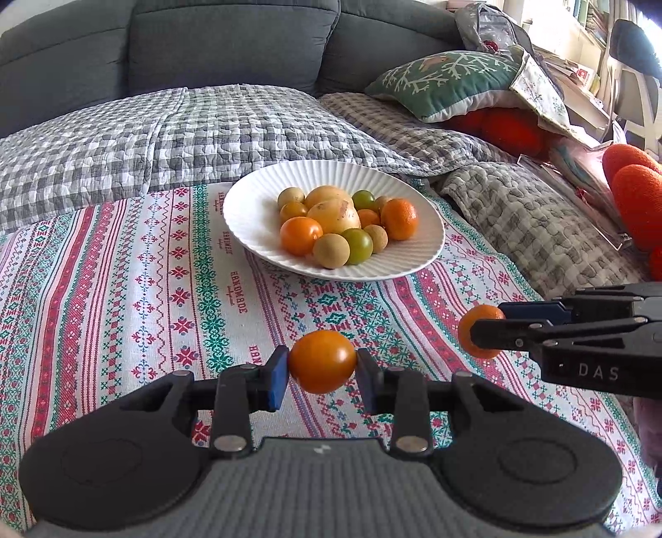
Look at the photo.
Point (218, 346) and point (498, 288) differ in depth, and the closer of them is point (218, 346).
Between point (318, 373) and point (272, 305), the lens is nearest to point (318, 373).
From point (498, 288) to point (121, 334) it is 34.6 centimeters.
